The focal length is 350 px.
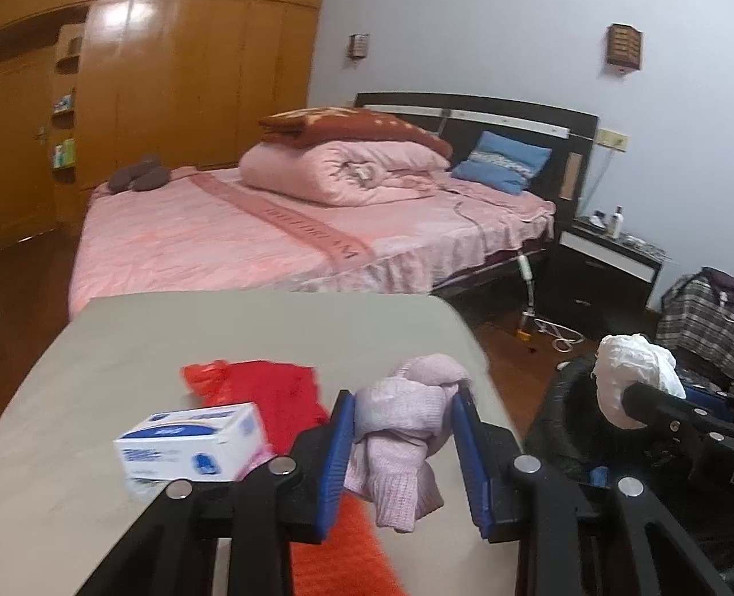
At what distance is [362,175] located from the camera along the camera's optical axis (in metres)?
1.176

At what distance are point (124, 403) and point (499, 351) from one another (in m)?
1.248

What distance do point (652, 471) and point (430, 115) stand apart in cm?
229.9

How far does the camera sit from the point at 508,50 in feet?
5.178

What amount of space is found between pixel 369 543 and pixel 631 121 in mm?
1959

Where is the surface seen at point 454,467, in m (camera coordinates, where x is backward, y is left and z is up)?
(-0.254, -0.069, -0.137)

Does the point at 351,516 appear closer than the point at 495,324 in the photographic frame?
Yes

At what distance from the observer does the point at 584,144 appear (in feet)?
4.653

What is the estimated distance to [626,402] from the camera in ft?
0.453

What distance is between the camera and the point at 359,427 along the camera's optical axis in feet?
0.367

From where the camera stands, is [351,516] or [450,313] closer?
[351,516]

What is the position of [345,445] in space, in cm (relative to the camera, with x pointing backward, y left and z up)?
(-9.8, 0.7, -4.4)

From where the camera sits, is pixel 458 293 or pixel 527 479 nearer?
pixel 527 479

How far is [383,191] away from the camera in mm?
1238

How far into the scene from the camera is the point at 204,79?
239.7 centimetres

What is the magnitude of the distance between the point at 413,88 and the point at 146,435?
102.01 inches

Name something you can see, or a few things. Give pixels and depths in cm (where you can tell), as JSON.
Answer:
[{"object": "grey table", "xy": [89, 377]}, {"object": "brown wooden wardrobe", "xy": [174, 74], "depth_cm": 219.7}, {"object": "pale pink knitted garment", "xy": [403, 428], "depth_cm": 10.8}, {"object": "red cloth", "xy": [283, 394], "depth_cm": 26.5}, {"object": "black woven basket", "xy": [564, 417], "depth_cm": 27.1}, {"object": "crumpled white paper ball", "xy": [632, 377], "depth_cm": 13.7}]

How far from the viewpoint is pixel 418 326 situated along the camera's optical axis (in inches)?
17.45
